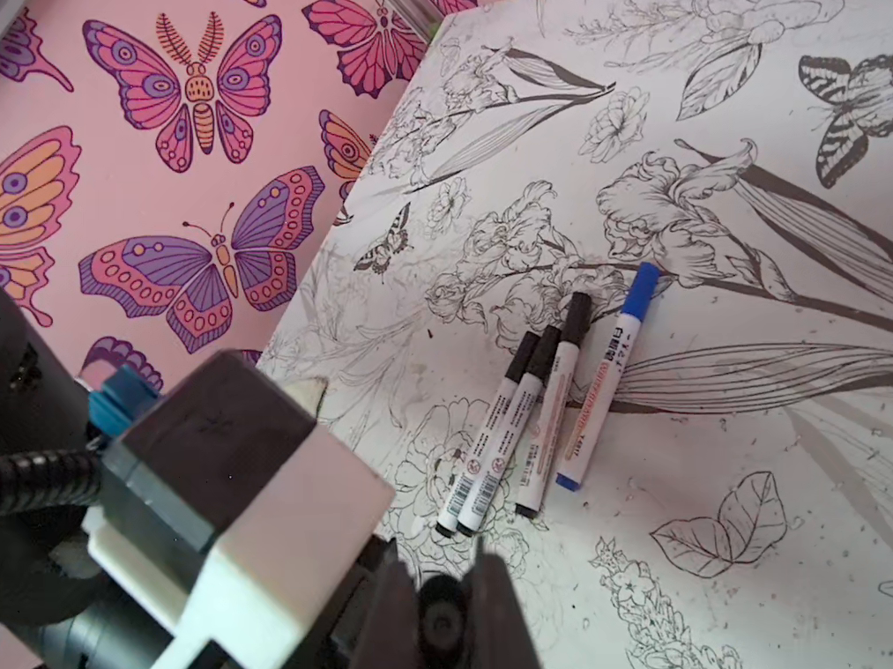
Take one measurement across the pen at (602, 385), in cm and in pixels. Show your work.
Physical size ≈ 13.6 cm
Edge pixels: (564, 486), (650, 263)
Apparent size = √((650 − 564)² + (486 − 263)²) = 239 px
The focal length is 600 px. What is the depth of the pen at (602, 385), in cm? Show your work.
Depth = focal length × physical size ÷ apparent size = 600 × 13.6 ÷ 239 = 34.1 cm
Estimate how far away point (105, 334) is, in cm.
67.2
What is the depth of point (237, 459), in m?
0.108
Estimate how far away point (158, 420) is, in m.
0.108
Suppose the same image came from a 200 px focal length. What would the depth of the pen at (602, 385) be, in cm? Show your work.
Depth = focal length × physical size ÷ apparent size = 200 × 13.6 ÷ 239 = 11.4 cm
